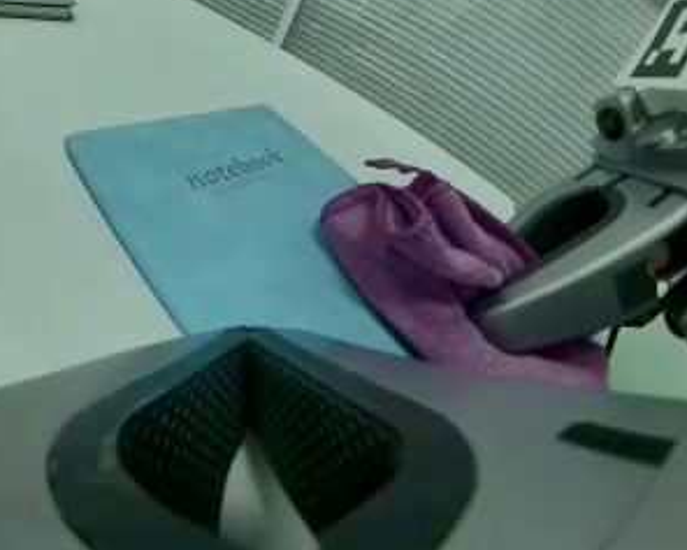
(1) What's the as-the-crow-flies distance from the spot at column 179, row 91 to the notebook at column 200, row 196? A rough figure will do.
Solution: 12 centimetres.
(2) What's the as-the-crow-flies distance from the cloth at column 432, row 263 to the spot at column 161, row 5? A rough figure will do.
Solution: 44 centimetres.
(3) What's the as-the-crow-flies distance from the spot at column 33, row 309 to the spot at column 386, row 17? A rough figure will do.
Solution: 92 centimetres.
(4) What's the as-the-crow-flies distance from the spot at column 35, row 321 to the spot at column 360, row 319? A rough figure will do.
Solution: 13 centimetres.
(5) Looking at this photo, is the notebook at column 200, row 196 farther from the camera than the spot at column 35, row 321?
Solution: Yes.
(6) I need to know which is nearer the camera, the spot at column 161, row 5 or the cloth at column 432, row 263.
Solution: The cloth at column 432, row 263.
